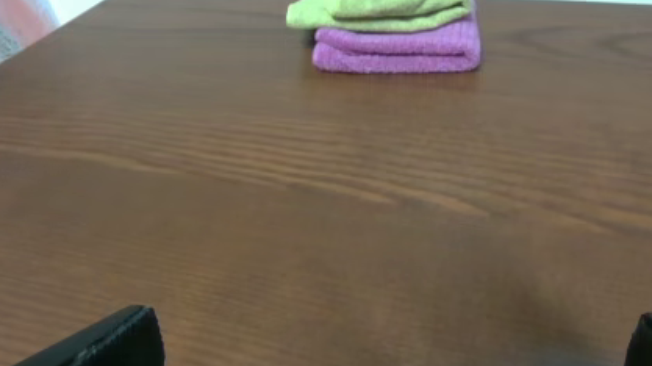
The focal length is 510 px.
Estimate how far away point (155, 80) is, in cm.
47.6
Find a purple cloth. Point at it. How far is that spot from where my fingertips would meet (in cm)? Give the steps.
Where the fingertips would meet: at (384, 335), depth ≈ 9.5 cm
Purple cloth: at (440, 50), depth ≈ 44.1 cm
Ahead = object depth - fingertip depth = 44.1 - 9.5 = 34.6 cm
Right of the fingertips ≈ 4.5 cm
Down from the fingertips ≈ -12.5 cm
Distance = sqrt(ahead^2 + right^2 + down^2) = sqrt(34.6^2 + 4.5^2 + (-12.5)^2) = 37.1 cm
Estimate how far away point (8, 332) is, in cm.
27.3
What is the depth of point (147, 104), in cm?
44.4
